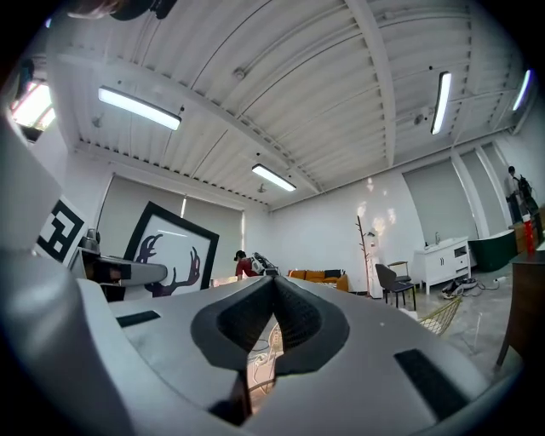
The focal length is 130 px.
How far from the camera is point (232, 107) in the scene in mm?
1346

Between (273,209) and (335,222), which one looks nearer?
(335,222)

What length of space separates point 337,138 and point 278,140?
1.010 m

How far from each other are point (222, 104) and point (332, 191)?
121.61 inches

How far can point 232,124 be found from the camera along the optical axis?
1433 millimetres

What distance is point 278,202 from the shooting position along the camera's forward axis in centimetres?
429.8

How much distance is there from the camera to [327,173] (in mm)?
2868

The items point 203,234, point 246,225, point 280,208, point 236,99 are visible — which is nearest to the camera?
point 203,234

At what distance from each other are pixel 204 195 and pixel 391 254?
447.7cm

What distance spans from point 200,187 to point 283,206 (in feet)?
8.247

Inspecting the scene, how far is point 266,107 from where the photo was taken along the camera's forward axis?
4.594ft

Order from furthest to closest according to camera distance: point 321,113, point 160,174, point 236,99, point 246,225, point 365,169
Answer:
point 246,225 → point 365,169 → point 160,174 → point 321,113 → point 236,99

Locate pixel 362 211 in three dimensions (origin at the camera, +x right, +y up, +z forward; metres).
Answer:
(2.037, -0.002, 2.660)

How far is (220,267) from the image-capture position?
2.913 meters

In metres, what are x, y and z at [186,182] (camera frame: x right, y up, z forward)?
(-2.015, 0.653, 2.522)

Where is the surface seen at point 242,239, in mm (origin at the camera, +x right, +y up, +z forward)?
(-961, -823, 3625)

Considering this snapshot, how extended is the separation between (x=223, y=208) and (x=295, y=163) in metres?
2.255

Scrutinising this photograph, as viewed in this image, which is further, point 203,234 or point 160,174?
point 160,174

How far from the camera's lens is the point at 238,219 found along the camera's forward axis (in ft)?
12.180

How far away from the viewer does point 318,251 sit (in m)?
3.177

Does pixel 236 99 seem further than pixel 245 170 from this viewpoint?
No

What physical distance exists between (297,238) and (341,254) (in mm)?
1299

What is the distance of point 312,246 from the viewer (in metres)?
3.325
